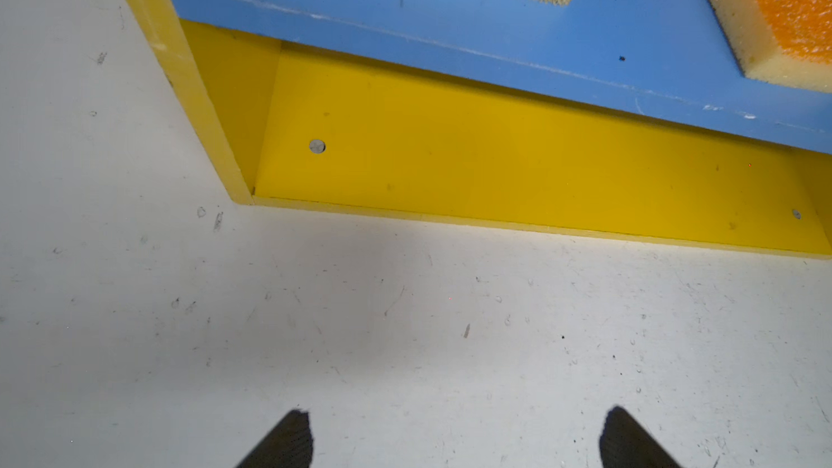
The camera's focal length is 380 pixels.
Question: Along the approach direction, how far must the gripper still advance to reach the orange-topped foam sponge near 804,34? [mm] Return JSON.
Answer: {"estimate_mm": 105}

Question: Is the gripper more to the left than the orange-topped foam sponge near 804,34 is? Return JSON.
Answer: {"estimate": true}

